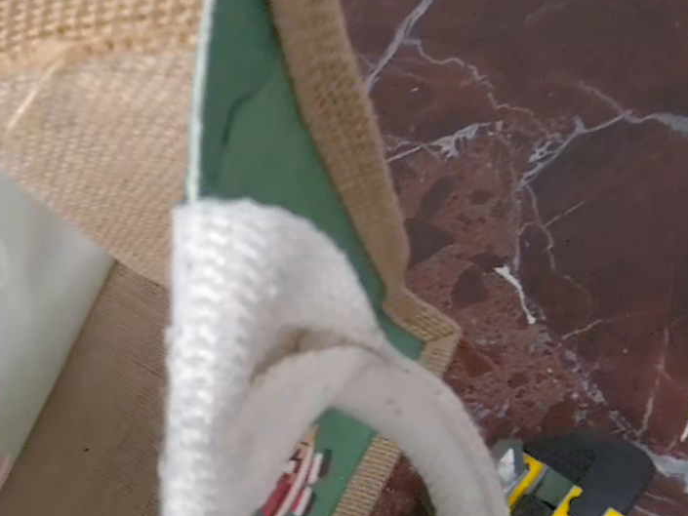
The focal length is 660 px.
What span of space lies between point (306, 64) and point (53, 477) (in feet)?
0.876

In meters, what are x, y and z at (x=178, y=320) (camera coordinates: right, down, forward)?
(-0.017, 0.006, 0.067)

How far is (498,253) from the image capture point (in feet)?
1.024

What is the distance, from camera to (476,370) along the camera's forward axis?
297 millimetres

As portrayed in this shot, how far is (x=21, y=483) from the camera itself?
0.292m

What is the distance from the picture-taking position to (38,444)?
0.296 metres

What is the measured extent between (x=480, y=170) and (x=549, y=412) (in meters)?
0.103

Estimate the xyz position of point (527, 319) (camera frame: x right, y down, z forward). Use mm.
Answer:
(69, 26, 299)

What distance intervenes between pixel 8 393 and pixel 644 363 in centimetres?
25.8

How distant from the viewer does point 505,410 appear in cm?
28.8

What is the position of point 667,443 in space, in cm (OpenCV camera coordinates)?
(11.0, 6.4, 26.9)

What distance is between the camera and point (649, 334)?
28.4cm

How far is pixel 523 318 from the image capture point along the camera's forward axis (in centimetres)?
30.0

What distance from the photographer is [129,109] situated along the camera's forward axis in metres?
0.109

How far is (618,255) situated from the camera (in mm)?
297
